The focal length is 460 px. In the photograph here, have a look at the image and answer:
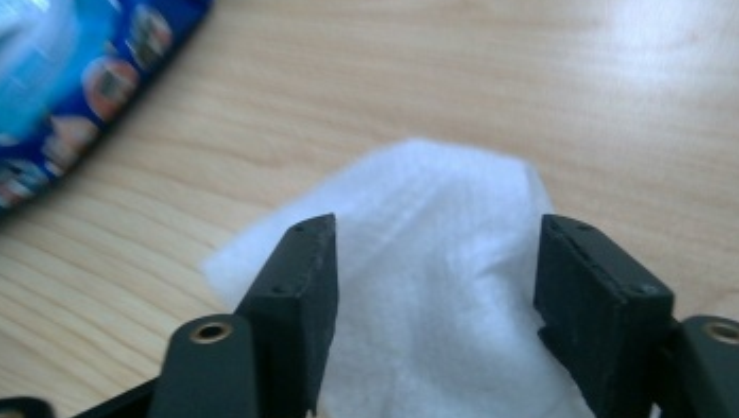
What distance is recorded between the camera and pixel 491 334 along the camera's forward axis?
9.2cm

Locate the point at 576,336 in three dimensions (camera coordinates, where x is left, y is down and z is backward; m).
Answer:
(-0.037, 0.023, -0.079)

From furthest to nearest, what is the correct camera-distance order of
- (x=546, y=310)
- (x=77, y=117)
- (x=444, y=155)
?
(x=77, y=117) → (x=444, y=155) → (x=546, y=310)

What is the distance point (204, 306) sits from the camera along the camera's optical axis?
0.133 metres

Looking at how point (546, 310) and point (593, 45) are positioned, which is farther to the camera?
point (593, 45)

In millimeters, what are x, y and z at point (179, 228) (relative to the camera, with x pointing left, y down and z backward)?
(60, 6, -149)

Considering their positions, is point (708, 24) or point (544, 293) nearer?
point (544, 293)

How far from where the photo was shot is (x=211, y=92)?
181mm

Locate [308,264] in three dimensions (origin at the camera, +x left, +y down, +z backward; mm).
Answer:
(10, 9, -79)

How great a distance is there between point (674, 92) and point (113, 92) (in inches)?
7.43

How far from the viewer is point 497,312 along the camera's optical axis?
9.4 cm

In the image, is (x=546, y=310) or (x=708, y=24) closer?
(x=546, y=310)

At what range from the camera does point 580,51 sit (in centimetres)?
16.3

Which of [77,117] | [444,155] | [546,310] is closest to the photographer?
[546,310]

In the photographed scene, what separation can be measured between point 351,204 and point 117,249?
0.259ft

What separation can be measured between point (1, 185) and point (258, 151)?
0.079m

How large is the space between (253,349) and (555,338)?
2.27 inches

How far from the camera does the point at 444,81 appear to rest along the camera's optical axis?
0.543 ft

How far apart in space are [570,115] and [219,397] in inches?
5.39

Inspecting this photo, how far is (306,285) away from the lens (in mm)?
73

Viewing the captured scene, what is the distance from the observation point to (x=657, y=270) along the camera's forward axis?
117 millimetres

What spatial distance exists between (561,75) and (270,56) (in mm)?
111

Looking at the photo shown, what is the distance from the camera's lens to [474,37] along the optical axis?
0.575 ft
